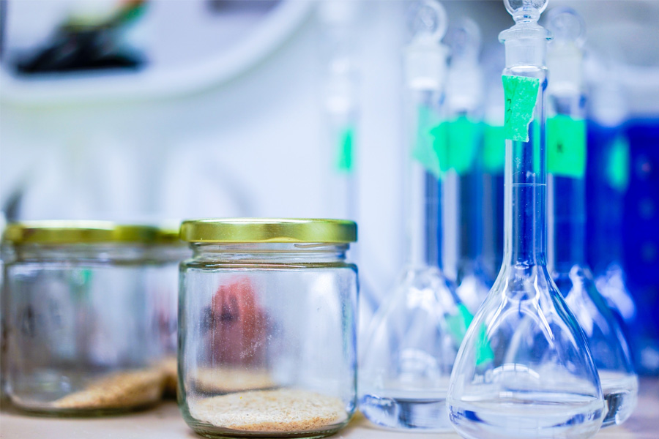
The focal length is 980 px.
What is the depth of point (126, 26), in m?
0.65
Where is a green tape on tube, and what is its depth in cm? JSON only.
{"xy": [429, 141], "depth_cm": 45.2}
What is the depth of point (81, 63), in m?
0.66
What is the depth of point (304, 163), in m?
0.63
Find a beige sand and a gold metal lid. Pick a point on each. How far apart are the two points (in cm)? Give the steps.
Beige sand: at (270, 410), depth ≈ 39.0 cm
Gold metal lid: at (268, 230), depth ≈ 39.3 cm
Offset across the image ≈ 7.2 cm
Depth offset = 39.3 − 39.0 = 0.3 cm
Distance = √(offset across the image² + depth offset²) = √(7.2² + 0.3²) = 7.2 cm
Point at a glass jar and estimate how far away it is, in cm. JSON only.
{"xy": [165, 295], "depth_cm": 51.6}
